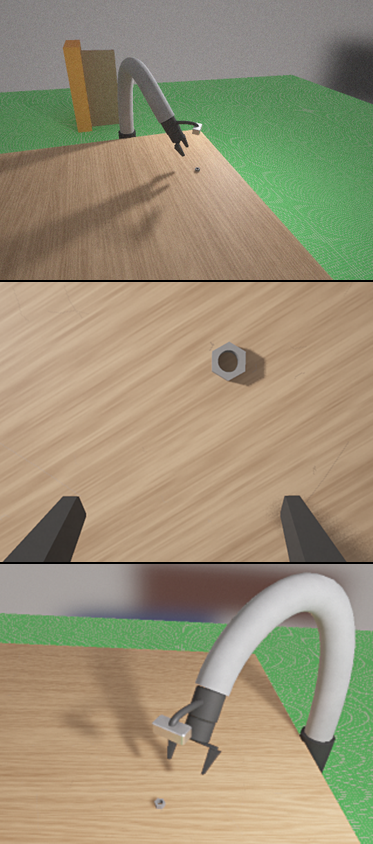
How much more remote from the camera is the spot at pixel (94, 553) than the nut at (233, 350)?
Options: 0.4 inches | 1.2 inches | 0.2 inches | 0.7 inches
1.2 inches
Guess how far the spot at pixel (46, 506) is from the lens.
Options: 7.5 inches | 11.2 inches
7.5 inches
Not the pixel distance, the real one: how far is the nut at (233, 350) from the spot at pixel (46, 506)?
Options: 3.4 inches | 2.0 inches | 10.4 inches | 6.0 inches
6.0 inches
what is distance of the spot at pixel (146, 526) to the camera
Options: 24.6 inches | 13.5 inches | 7.4 inches | 45.1 inches
7.4 inches
Is the spot at pixel (68, 430) less than 3.4 inches out from the lens?
Options: No | Yes
No
